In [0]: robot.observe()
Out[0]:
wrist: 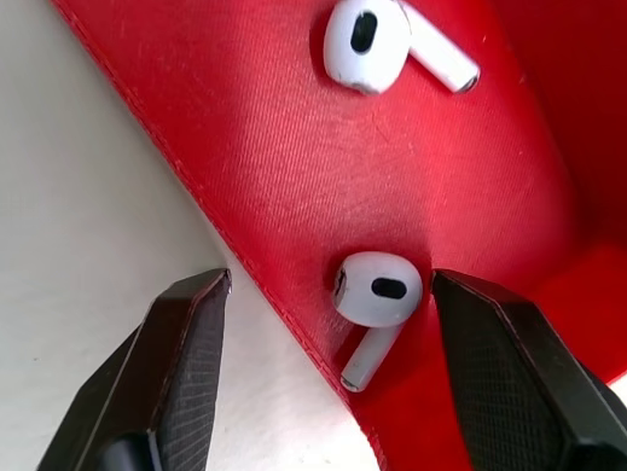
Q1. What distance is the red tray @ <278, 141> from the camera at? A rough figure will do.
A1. 4 inches

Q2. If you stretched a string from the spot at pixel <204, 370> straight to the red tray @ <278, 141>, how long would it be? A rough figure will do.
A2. 2 inches

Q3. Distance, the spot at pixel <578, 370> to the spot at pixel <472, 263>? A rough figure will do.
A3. 2 inches

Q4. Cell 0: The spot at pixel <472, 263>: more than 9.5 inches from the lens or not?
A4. no

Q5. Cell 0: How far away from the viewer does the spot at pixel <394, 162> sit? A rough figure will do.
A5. 4 inches

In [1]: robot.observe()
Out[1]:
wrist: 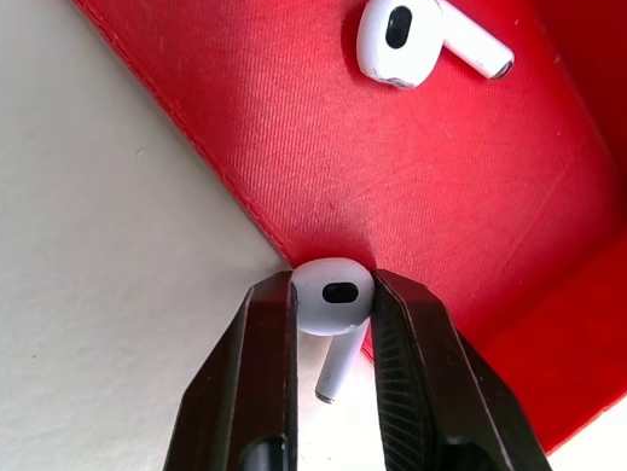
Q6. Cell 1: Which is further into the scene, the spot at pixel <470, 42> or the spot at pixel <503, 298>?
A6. the spot at pixel <503, 298>

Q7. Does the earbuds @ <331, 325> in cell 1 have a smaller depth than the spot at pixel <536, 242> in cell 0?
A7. yes

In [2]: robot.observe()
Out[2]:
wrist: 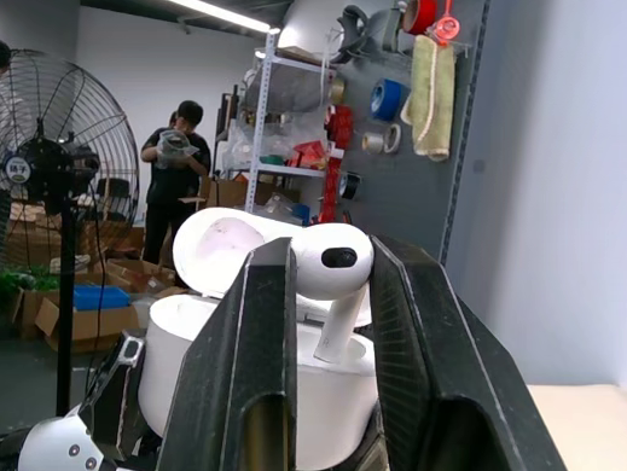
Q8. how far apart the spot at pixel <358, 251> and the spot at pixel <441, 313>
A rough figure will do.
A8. 1 inch

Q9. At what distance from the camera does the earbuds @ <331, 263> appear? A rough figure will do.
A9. 4 inches

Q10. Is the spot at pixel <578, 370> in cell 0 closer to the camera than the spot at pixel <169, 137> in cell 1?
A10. yes

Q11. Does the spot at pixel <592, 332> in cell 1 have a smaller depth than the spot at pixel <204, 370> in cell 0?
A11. no

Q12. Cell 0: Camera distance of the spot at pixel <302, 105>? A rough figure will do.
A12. 4 inches

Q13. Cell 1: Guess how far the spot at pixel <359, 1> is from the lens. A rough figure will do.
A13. 4 inches

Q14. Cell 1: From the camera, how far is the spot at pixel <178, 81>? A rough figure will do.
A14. 4 inches

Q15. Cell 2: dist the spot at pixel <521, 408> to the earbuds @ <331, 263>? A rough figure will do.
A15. 2 inches

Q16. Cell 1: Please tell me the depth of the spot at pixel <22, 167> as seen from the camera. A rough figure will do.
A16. 4 inches

